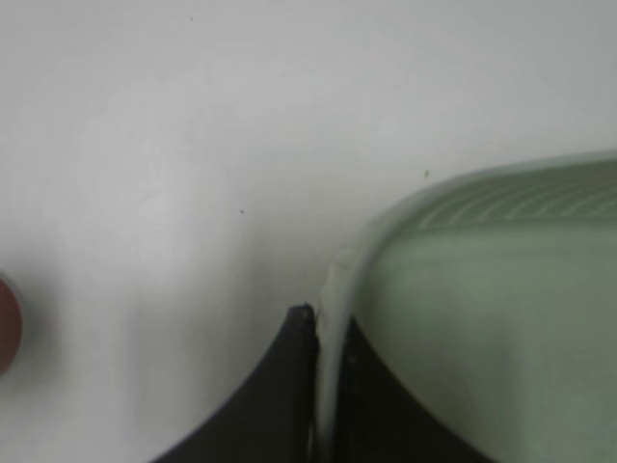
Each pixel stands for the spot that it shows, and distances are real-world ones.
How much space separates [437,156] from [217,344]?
134mm

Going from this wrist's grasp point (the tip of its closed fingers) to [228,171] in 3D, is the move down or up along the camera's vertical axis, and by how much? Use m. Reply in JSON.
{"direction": "up", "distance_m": 0.051}

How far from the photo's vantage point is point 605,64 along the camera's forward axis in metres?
0.243

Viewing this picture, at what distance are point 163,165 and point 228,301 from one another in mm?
66

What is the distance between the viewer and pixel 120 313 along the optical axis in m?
0.202

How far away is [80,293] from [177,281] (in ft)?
0.128

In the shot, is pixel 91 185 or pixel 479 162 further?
pixel 479 162

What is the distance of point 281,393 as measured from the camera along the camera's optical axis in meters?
0.080

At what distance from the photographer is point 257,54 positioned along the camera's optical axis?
211 mm

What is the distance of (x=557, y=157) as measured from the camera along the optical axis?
9.38 inches

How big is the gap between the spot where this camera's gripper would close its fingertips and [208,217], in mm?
104

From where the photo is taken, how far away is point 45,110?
196mm

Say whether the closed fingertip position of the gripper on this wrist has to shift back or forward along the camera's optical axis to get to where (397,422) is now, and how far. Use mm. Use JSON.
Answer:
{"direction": "back", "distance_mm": 49}

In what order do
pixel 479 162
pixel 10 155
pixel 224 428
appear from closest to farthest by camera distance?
pixel 224 428 → pixel 10 155 → pixel 479 162

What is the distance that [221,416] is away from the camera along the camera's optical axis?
73 mm

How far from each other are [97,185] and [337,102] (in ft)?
0.363

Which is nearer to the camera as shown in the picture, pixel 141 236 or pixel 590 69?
pixel 141 236

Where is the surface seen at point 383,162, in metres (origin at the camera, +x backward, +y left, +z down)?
(-0.222, -0.035, -0.025)

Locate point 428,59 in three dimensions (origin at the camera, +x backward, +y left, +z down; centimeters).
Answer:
(-22.6, -5.7, -7.4)

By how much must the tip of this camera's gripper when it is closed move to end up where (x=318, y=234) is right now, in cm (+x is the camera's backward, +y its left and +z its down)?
(-9.7, -0.2, -2.3)

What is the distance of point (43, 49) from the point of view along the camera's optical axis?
19.5 centimetres

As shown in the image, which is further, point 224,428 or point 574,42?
point 574,42

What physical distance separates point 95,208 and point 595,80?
0.808 ft

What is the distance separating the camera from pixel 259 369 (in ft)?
0.287

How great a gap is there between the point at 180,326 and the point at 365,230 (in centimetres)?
9.3

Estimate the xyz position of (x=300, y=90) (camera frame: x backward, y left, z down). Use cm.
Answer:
(-21.5, 0.4, -5.7)

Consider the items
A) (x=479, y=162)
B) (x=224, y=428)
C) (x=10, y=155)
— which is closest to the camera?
(x=224, y=428)
